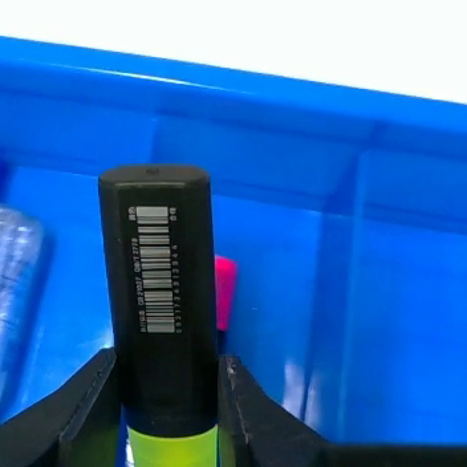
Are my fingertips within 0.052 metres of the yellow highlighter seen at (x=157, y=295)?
Yes.
